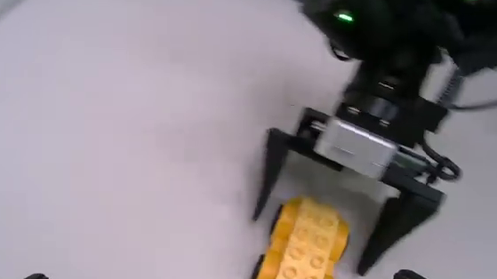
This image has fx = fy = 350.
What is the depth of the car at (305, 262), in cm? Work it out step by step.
Physical size ≈ 5.2 cm
Edge pixels: (268, 247), (333, 273)
Size in the image = √((333 − 268)² + (273 − 247)²) = 70 px
Depth = focal length × physical size ÷ size in the image = 350 × 5.2 ÷ 70 = 26.0 cm
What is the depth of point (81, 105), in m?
0.357
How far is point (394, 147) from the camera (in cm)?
20.1
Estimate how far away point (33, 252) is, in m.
0.276
